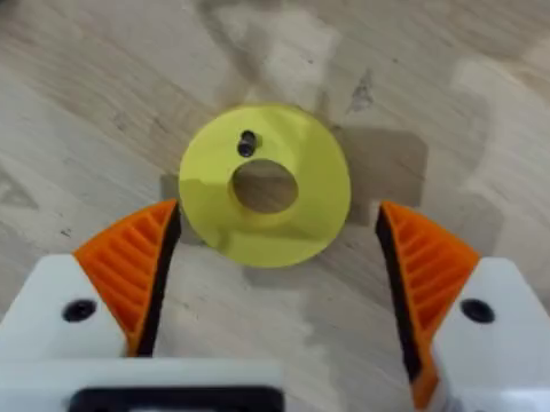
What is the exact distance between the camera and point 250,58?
210mm

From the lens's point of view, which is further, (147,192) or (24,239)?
(24,239)

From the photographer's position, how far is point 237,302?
0.267m

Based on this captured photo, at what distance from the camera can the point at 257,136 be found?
0.209m

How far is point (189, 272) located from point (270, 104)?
0.120 m

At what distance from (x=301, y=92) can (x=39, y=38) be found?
0.141 metres

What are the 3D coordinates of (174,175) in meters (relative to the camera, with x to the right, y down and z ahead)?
(-0.057, -0.017, 0.238)

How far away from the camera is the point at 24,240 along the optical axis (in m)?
0.265

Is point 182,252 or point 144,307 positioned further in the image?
point 182,252

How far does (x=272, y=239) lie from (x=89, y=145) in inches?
4.60

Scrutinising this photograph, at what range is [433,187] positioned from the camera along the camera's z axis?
0.742 ft

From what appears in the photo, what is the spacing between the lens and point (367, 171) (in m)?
0.226

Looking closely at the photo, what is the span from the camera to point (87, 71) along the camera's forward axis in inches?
8.68

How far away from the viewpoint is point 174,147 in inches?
9.12

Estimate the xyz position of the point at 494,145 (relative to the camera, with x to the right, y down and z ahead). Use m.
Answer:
(0.112, -0.031, 0.215)

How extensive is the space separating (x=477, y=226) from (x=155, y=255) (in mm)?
171

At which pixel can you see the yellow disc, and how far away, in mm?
(262,184), 232 mm
